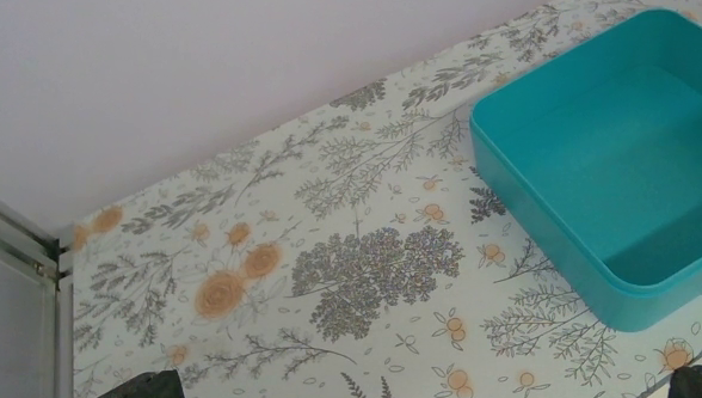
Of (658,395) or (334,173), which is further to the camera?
(334,173)

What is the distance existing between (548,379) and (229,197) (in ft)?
1.00

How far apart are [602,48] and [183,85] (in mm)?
351

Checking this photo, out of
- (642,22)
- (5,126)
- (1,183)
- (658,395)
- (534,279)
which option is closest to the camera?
(658,395)

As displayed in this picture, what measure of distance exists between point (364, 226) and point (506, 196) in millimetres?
114

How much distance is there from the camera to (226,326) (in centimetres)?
39.5

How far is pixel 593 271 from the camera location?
0.935ft

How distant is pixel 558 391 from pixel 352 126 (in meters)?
0.29

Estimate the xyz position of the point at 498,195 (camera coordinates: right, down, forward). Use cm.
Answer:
(11.0, -0.3, 37.7)

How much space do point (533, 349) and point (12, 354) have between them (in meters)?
0.40

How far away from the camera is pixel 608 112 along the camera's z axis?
1.301 ft

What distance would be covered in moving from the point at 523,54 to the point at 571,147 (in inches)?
4.92

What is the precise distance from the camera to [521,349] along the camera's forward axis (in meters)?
0.32

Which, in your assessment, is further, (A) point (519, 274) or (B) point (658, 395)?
(A) point (519, 274)

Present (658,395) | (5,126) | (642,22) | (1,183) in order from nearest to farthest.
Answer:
(658,395), (642,22), (5,126), (1,183)

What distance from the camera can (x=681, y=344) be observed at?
0.29m

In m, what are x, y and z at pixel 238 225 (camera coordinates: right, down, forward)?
(-0.094, 0.022, 0.451)

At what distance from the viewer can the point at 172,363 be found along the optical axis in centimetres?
39.1

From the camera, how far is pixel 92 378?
40.6 centimetres

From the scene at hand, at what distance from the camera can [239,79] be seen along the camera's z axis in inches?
18.90

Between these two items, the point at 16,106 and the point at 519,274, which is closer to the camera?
the point at 519,274

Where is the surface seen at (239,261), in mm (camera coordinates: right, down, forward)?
(-88, 50, 427)

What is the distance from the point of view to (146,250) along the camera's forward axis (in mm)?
466
